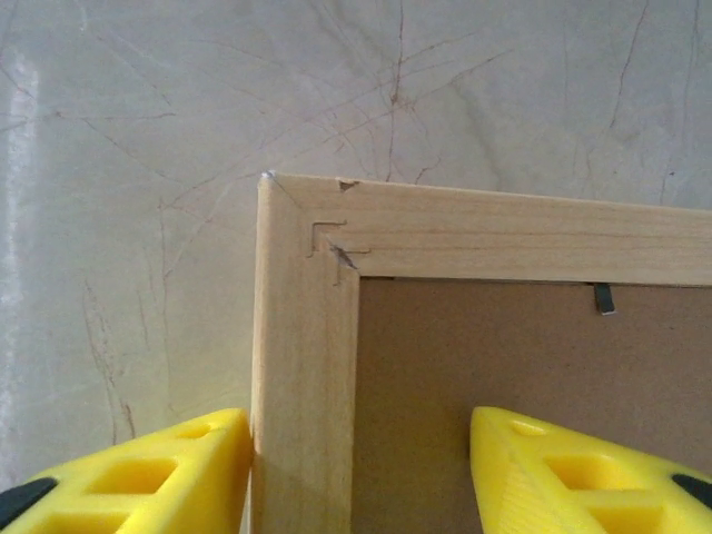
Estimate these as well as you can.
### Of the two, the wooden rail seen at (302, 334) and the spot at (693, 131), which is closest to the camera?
The wooden rail seen at (302, 334).

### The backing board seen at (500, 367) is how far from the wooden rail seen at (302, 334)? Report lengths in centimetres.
Roughly 4.9cm.

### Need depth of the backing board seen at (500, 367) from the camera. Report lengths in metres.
Roughly 0.100m.

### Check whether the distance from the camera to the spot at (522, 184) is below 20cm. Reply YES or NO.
YES.

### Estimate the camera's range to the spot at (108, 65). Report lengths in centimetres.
Roughly 9.2cm.

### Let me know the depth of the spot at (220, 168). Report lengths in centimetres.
Roughly 9.8cm.

